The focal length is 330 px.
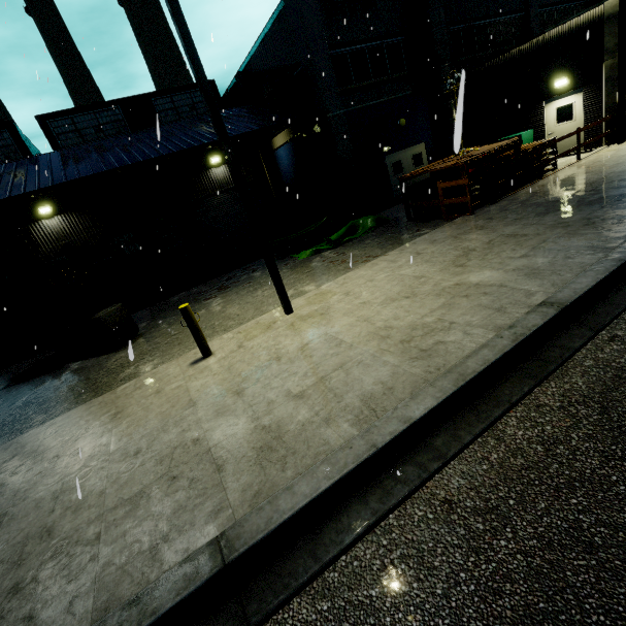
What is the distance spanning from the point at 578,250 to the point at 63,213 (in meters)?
21.7

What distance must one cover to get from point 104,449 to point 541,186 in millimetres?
13912

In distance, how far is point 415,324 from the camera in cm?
543

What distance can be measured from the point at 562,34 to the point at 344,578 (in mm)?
20072

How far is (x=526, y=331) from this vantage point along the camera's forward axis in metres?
4.30

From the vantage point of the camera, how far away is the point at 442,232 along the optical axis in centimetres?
982

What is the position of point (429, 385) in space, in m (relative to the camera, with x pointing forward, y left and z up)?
(3.96, -1.39, -0.86)

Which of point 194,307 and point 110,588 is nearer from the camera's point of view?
point 110,588

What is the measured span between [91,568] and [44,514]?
150cm

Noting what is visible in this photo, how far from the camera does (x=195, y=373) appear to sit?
20.9ft

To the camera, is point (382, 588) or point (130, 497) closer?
point (382, 588)

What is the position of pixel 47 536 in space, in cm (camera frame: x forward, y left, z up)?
(369, 299, -252)

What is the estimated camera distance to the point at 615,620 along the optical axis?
2.02 m

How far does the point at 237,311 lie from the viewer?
9.63 meters

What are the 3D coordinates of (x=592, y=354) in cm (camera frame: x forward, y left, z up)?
(400, -333, -49)

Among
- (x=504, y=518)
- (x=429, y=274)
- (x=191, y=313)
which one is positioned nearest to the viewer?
(x=504, y=518)

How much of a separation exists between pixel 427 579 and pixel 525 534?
82 cm

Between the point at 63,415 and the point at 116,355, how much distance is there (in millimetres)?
3218

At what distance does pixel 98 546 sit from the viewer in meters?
3.36

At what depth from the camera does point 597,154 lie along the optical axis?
1288cm

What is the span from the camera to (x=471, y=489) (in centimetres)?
299

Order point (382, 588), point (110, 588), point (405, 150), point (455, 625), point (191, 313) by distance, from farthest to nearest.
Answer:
point (405, 150)
point (191, 313)
point (110, 588)
point (382, 588)
point (455, 625)

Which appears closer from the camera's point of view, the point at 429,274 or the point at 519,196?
the point at 429,274
